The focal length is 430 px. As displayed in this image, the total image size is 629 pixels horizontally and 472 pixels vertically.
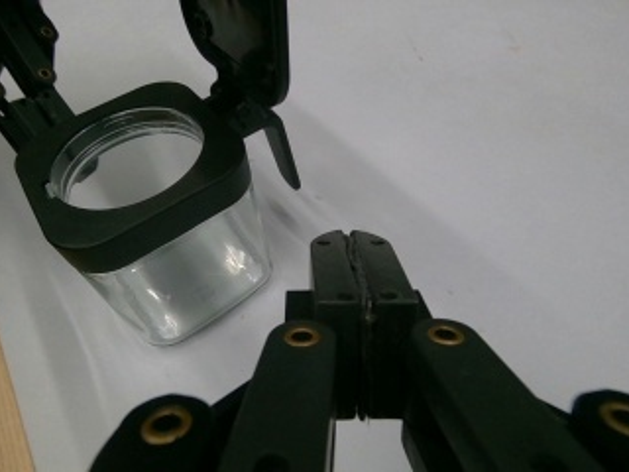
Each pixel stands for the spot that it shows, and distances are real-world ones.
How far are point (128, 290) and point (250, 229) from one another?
0.053 meters

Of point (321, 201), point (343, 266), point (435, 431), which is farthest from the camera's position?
point (321, 201)

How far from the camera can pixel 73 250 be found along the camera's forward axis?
0.435 ft

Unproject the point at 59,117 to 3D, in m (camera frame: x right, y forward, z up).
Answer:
(-0.119, 0.197, 0.056)

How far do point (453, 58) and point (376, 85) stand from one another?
67 mm

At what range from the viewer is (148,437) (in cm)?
5.3

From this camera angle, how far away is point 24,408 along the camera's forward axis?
18.7 centimetres

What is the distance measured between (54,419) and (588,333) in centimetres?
24.0

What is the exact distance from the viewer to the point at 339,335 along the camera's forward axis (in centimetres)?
7.8

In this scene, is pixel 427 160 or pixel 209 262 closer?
pixel 209 262

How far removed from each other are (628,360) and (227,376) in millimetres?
175

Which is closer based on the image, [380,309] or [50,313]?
[380,309]

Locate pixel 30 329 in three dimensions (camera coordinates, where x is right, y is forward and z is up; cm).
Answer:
(-14.1, 20.9, -4.6)

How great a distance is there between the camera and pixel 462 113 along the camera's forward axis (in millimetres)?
285

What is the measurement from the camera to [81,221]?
0.452ft

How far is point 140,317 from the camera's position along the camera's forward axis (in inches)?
6.87

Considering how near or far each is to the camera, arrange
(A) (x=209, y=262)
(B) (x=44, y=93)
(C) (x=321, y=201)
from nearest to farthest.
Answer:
(A) (x=209, y=262), (B) (x=44, y=93), (C) (x=321, y=201)

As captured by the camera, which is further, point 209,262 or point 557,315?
point 557,315

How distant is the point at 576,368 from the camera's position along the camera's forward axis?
0.184m

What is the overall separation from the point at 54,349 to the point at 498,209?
23.9 cm

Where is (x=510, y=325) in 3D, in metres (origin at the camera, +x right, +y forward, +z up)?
(0.090, 0.197, -0.041)

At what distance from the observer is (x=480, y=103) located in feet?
0.949

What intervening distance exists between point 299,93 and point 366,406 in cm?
26.6
